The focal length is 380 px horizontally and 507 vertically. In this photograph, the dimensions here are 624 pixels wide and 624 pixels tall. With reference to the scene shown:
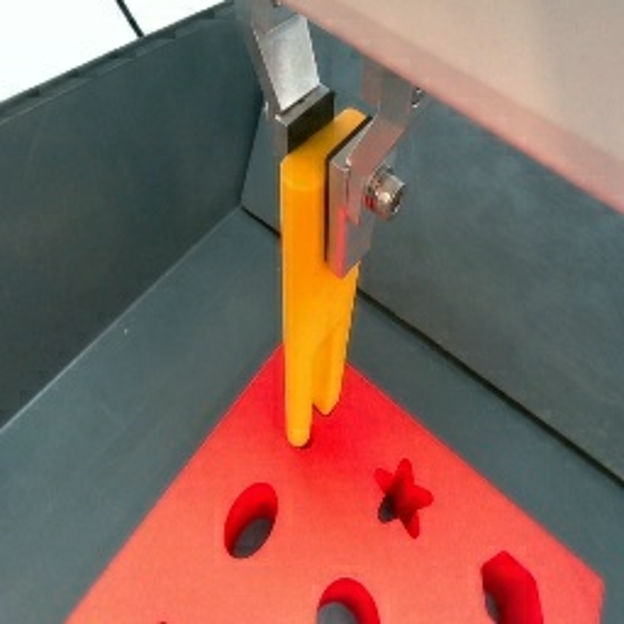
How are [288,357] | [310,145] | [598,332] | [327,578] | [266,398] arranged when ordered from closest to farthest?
[310,145] < [288,357] < [327,578] < [266,398] < [598,332]

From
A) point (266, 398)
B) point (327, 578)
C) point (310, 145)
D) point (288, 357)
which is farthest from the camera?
point (266, 398)

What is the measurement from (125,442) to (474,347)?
0.988 ft

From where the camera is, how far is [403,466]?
0.254 meters

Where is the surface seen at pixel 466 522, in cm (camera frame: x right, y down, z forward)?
(10.0, 9.8, 23.3)

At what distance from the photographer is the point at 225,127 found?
0.397m

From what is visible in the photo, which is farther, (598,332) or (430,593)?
(598,332)

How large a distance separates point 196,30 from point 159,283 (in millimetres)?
179

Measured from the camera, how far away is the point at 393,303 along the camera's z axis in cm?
37.2

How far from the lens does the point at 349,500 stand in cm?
23.5

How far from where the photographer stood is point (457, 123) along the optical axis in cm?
34.3

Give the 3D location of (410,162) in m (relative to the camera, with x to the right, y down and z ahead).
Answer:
(0.100, -0.107, 0.360)

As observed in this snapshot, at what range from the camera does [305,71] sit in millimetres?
126

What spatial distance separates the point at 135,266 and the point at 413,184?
0.269 metres

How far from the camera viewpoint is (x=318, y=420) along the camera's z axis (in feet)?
0.855

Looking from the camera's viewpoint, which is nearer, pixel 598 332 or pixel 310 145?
pixel 310 145

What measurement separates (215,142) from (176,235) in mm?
83

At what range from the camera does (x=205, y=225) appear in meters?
0.414

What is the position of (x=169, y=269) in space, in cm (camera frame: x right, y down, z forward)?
(-13.8, -3.2, 38.7)

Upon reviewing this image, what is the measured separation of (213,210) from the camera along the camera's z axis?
416 millimetres

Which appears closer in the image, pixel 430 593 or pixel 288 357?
pixel 288 357

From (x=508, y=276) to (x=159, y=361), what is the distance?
0.310 metres

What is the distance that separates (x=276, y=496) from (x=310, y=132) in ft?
0.550
